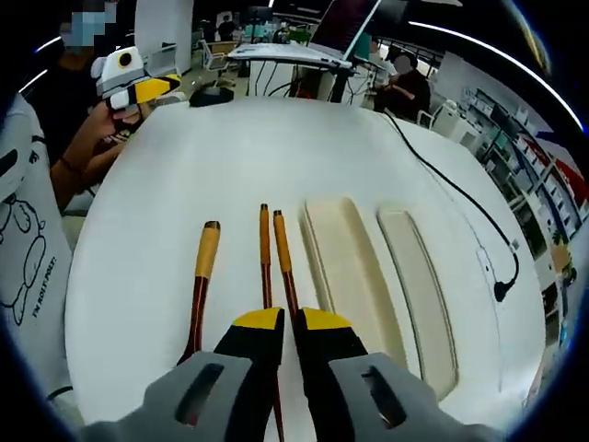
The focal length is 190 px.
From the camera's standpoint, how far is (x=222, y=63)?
6.912ft

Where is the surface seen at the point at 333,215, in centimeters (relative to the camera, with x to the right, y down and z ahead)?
(4.3, -0.6, 20.1)

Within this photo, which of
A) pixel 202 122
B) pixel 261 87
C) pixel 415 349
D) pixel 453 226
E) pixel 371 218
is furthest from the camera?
pixel 261 87

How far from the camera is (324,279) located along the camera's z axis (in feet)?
0.52

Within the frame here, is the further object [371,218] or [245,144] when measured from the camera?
[245,144]

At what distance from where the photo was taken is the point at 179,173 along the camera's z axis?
203mm

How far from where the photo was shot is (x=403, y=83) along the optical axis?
1467 mm

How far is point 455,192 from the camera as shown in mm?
294

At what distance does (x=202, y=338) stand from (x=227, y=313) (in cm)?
2.9

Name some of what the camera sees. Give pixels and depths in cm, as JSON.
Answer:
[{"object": "pale two-slot cutlery case", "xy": [368, 267], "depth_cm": 16.9}]

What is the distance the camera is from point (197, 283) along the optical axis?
0.432 ft

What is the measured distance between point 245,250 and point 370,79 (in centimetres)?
201.2

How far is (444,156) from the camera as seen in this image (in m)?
0.40

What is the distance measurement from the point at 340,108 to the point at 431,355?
50.5 centimetres

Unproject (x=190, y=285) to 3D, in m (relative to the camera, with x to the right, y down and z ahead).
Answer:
(-0.082, 0.053, 0.135)

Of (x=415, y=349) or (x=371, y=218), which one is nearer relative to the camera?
(x=415, y=349)

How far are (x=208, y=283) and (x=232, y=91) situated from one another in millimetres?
397

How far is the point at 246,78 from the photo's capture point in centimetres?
279.2
